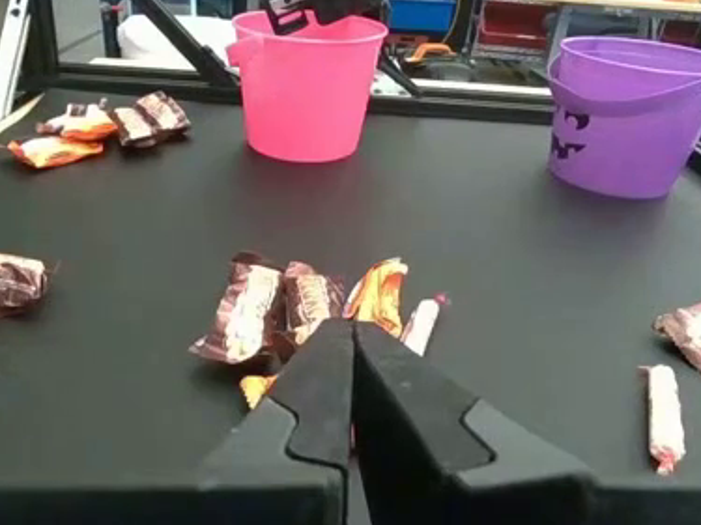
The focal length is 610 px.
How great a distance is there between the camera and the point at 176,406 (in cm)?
28.7

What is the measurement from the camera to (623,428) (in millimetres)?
310

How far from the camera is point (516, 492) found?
45 millimetres

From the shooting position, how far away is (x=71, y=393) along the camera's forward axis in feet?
0.933

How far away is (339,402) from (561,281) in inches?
14.98

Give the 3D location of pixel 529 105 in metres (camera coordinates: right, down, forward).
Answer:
(0.213, -0.189, 0.744)

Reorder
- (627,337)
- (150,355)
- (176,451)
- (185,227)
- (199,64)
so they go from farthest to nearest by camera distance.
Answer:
(199,64) > (185,227) > (627,337) > (150,355) > (176,451)

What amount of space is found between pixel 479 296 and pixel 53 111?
0.496 metres

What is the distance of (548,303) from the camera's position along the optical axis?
40.2cm

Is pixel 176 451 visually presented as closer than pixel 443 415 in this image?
No

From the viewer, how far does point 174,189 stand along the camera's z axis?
1.621 feet

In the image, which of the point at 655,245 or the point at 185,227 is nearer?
the point at 185,227

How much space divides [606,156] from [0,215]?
0.498m

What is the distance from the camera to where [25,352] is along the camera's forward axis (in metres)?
0.305

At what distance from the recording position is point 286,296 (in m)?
0.348

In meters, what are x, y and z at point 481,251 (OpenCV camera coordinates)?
(0.094, -0.009, 0.453)

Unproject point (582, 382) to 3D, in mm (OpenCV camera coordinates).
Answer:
(122, 63, 336)

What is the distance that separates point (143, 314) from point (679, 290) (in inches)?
13.95

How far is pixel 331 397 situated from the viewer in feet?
0.250

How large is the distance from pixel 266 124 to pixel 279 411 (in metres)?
0.505

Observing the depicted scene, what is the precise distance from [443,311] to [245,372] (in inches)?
5.27

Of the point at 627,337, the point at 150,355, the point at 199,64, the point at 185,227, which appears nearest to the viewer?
the point at 150,355

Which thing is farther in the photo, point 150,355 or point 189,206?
point 189,206
